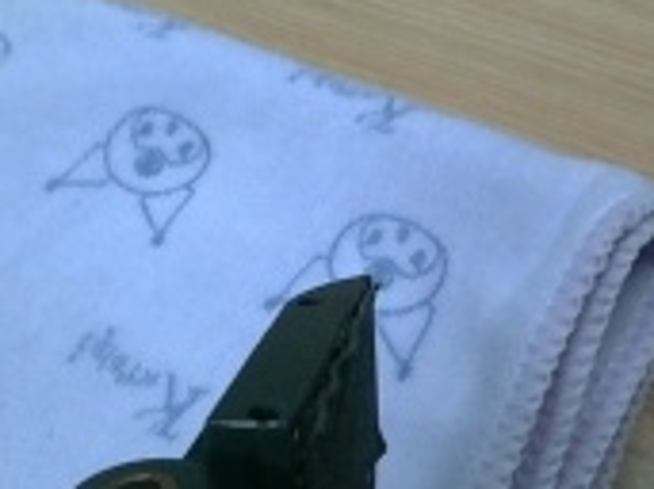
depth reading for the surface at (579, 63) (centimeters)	18.5
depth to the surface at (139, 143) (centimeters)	16.3
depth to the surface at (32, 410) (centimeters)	14.0
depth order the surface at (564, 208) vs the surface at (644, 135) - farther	surface at (644, 135)
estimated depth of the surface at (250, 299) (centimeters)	14.0
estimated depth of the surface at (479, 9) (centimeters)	20.2
